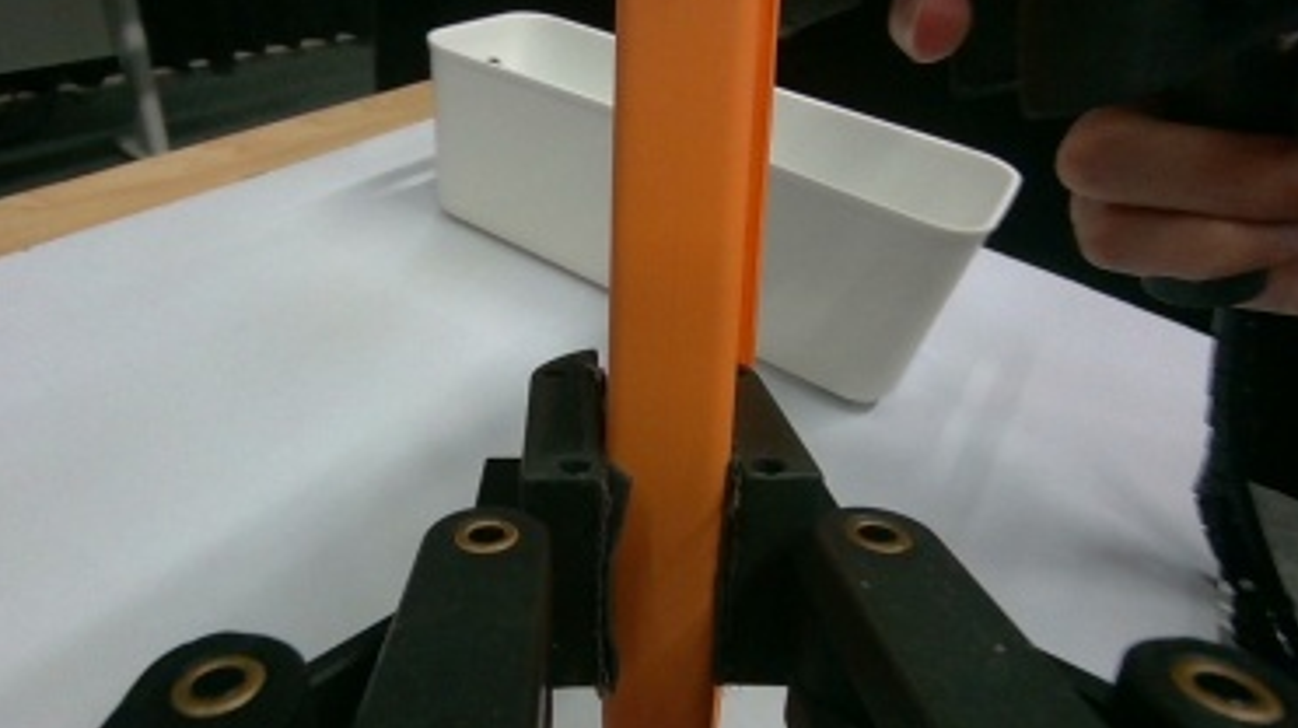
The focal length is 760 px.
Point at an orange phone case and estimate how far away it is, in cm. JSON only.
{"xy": [697, 15], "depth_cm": 7.1}
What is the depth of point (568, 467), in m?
0.083
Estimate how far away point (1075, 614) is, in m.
0.270
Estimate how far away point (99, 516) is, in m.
0.248
